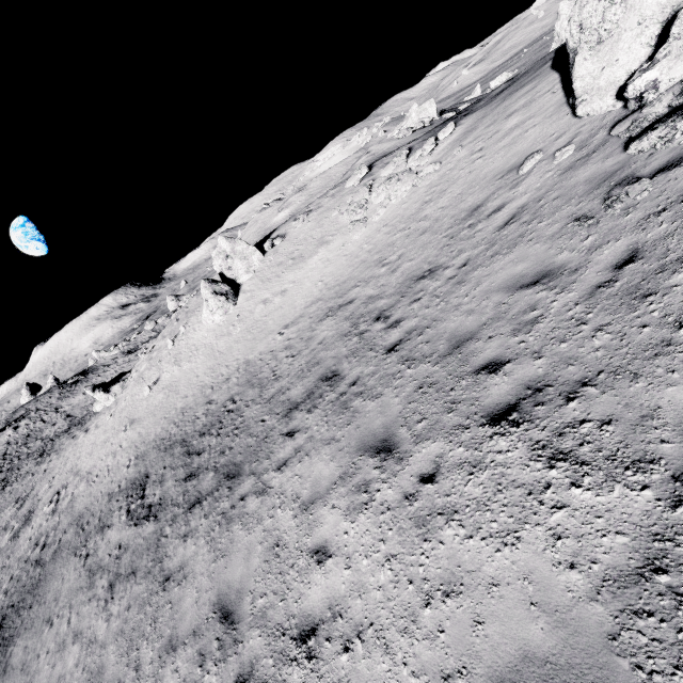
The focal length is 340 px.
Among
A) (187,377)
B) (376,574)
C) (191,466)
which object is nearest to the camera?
(376,574)

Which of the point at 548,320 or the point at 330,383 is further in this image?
the point at 330,383

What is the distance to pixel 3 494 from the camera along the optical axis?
3059 cm

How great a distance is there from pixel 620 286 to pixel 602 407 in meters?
1.96

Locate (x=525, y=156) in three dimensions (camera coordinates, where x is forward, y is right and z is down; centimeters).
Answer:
(1010, 545, -548)

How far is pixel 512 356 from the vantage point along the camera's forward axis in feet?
17.7

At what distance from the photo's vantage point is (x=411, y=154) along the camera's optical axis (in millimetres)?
19688

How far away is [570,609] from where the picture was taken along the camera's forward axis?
299 centimetres

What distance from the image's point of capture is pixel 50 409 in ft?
151

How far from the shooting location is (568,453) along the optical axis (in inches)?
150

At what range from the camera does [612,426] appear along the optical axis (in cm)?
364

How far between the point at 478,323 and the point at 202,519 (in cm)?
904

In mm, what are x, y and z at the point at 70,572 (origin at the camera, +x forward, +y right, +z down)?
(12945, -10255, 8758)

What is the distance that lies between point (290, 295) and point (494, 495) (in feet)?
54.2

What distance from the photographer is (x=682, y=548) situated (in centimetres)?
270

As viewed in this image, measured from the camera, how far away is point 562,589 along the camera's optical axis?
3.12 m

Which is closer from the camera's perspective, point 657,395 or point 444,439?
point 657,395

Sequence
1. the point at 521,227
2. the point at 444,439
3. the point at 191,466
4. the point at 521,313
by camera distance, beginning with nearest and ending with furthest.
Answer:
the point at 444,439 < the point at 521,313 < the point at 521,227 < the point at 191,466

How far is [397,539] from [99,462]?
21.8 metres

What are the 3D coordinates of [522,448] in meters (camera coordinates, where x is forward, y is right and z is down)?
(4.23, 2.24, 1.33)

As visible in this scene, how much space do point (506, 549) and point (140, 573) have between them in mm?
10699

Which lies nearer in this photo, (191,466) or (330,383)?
(330,383)

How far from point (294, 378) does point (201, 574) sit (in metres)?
6.22
